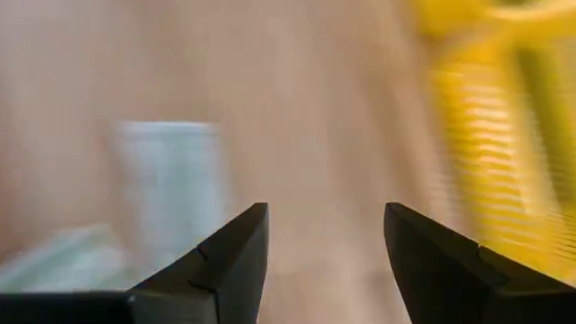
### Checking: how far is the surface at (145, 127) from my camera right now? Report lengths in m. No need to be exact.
Around 0.16m.

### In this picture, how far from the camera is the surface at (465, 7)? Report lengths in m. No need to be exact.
0.17m.

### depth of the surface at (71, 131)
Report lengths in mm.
Roughly 146mm from the viewpoint.

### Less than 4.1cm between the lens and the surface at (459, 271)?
no

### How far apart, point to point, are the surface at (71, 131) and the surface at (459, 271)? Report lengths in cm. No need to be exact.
approx 15cm

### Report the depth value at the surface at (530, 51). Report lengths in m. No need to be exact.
It's 0.24m away.

